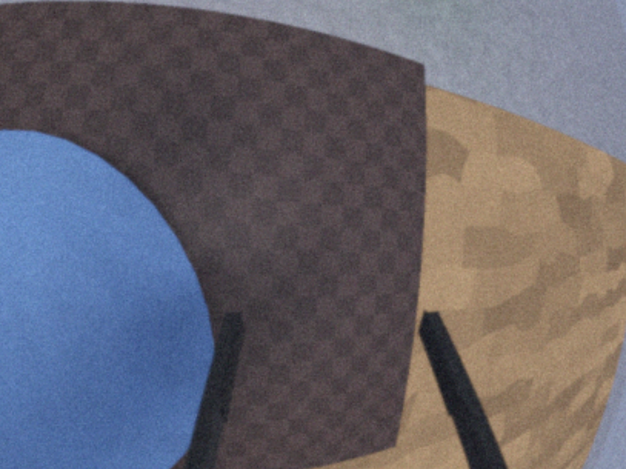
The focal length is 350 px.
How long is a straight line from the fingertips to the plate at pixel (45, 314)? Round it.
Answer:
around 0.14 m
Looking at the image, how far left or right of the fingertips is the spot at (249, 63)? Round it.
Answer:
0.04 m left
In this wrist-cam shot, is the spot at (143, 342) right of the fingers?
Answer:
no
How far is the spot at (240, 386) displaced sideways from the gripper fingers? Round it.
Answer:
0.04 m left
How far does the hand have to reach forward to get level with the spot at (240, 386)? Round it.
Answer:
around 0.04 m
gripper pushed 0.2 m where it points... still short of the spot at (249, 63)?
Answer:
no
